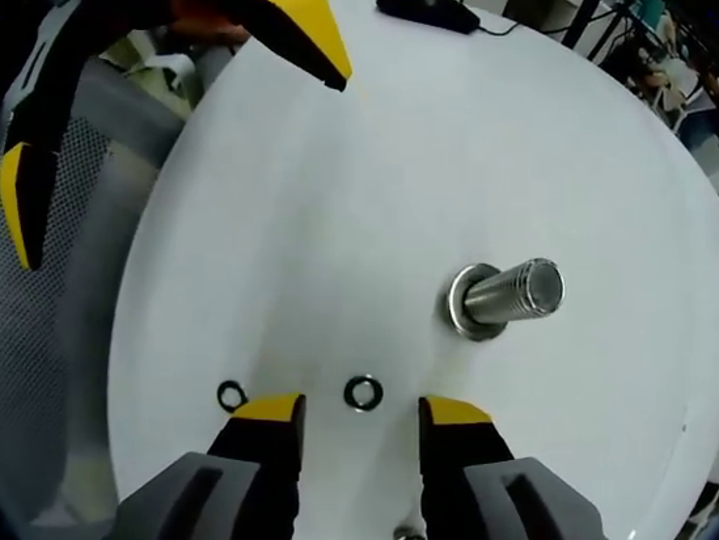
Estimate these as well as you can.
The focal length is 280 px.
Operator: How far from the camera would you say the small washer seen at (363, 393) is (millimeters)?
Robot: 127 millimeters
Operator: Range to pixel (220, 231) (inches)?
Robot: 5.8 inches
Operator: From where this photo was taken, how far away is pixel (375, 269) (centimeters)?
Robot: 14.0 centimeters
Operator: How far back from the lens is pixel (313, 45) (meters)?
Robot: 0.057 meters
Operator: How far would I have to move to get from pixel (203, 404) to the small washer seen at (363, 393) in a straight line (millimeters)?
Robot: 90 millimeters
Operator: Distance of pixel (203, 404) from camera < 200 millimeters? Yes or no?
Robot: Yes
